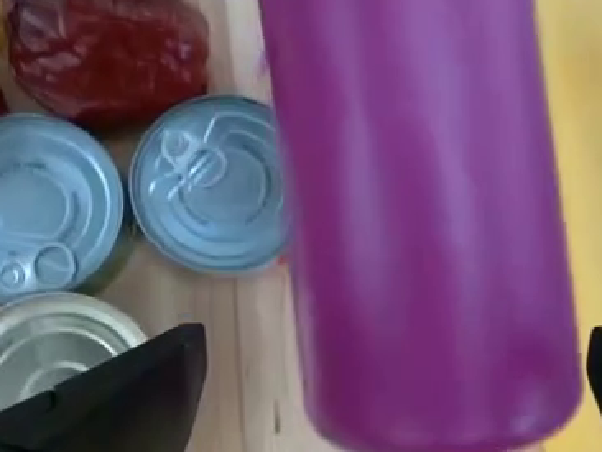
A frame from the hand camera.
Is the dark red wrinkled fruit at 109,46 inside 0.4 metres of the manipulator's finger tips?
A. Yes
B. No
A
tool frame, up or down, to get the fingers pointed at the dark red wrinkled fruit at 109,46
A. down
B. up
B
